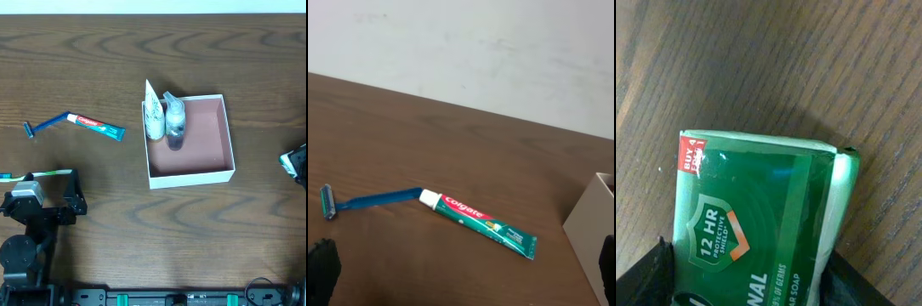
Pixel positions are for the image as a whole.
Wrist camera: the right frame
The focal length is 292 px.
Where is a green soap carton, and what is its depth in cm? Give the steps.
Location: (755, 223)
Edge pixels: (674, 225), (837, 236)
Apparent span = √((837 − 674)² + (236 − 225)²) = 163 px
Real span ≈ 4.6 cm
Depth = focal length × real span ÷ apparent span = 292 × 4.6 ÷ 163 = 8.2 cm
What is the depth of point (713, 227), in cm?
8.0
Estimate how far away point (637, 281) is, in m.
0.07
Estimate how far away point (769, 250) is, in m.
0.07
